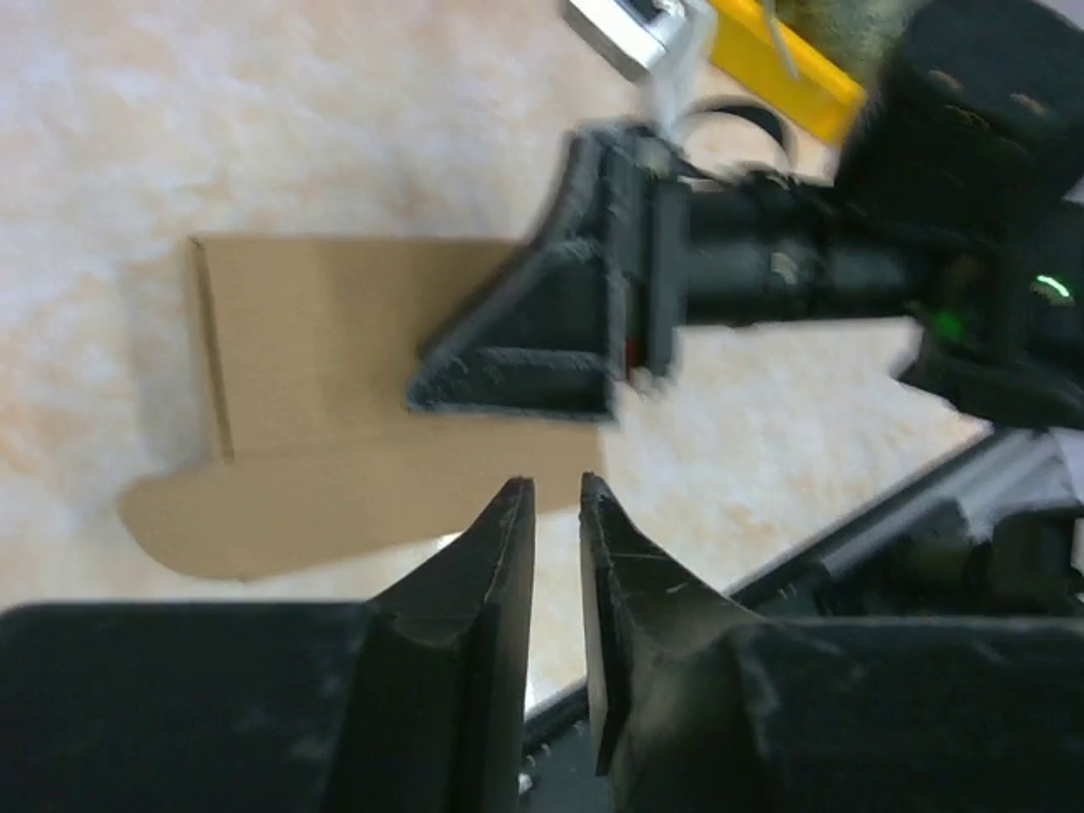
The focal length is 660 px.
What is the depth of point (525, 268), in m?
0.220
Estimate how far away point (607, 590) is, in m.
0.087
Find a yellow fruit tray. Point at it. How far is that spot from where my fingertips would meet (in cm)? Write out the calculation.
Where the fingertips would meet: at (554, 492), depth ≈ 14.9 cm
Yellow fruit tray: at (822, 100), depth ≈ 51.7 cm
Ahead = object depth - fingertip depth = 51.7 - 14.9 = 36.8 cm
Right of the fingertips ≈ 21.3 cm
Down from the fingertips ≈ -26.1 cm
Total distance = √(ahead² + right² + down²) = √(36.8² + 21.3² + (-26.1)²) = 49.9 cm
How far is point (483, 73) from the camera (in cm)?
39.6
